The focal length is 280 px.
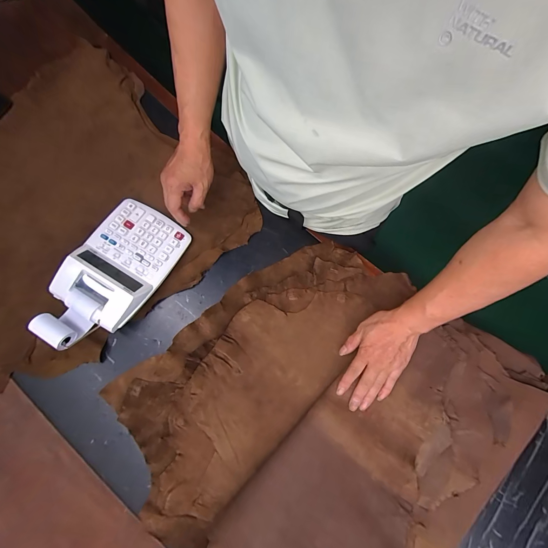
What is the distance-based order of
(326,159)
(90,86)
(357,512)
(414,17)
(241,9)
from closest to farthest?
(414,17), (241,9), (326,159), (357,512), (90,86)

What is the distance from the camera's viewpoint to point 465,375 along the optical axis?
0.474m

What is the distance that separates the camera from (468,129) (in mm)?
187

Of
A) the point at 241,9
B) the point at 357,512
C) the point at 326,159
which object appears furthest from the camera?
the point at 357,512

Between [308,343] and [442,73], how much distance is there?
0.436 metres

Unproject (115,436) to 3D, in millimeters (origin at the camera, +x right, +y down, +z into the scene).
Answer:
(-273, 281, 485)

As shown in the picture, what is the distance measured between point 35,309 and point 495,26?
2.346 feet

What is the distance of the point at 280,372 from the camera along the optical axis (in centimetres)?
50.8

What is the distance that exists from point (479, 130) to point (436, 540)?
55.5cm

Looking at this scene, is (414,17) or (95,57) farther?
(95,57)

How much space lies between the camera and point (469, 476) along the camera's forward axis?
0.433 meters

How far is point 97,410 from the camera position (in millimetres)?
495

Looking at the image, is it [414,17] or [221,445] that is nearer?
[414,17]

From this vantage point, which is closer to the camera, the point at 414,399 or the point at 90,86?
the point at 414,399

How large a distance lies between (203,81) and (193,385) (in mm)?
482

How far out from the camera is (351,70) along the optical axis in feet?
0.665

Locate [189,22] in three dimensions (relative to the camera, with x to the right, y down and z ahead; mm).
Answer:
(-107, -318, 356)

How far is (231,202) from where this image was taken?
1.899 ft

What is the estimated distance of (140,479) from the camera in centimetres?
48.1

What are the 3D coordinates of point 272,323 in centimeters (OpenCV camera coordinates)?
(-0.4, 9.1, 52.1)

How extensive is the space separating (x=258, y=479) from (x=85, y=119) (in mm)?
794

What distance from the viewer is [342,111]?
23.4 centimetres

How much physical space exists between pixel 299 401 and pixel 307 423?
0.130ft
